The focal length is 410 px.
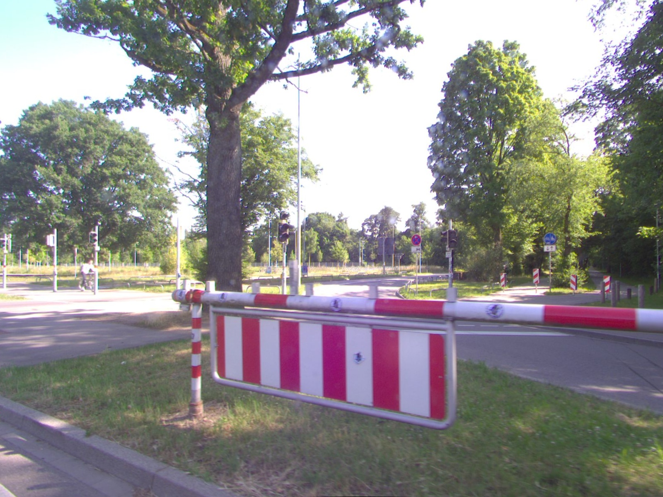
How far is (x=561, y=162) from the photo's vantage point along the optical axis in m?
22.0

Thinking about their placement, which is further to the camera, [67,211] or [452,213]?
[67,211]

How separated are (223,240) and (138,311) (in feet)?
13.9

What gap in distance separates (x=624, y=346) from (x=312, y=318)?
749cm

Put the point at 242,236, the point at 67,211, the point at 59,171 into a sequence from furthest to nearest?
the point at 59,171 → the point at 67,211 → the point at 242,236

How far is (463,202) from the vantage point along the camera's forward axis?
36.9 m

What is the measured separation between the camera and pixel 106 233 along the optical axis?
179 feet

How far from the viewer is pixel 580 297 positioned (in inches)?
774

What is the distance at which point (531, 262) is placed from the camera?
57529mm

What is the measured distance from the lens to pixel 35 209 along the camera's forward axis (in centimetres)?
4303

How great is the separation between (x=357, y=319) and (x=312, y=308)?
318cm

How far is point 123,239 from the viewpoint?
49.0 m

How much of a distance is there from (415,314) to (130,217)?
46.7m

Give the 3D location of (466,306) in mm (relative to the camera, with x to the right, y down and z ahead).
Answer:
(5621, 2313, 16462)

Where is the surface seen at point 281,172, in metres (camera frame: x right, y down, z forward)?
(-3.30, -4.89, 27.71)

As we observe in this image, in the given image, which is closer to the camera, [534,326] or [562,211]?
[534,326]

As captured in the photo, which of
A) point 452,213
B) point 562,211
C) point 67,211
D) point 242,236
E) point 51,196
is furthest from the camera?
point 67,211

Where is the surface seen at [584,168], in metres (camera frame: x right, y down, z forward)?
(13.88, -4.22, 21.50)

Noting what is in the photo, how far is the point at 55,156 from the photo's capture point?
1738 inches

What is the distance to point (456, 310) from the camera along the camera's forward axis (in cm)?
1551

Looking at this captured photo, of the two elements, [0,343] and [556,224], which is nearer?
[0,343]

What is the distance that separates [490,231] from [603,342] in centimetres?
3233

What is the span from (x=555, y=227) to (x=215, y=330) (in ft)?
72.6
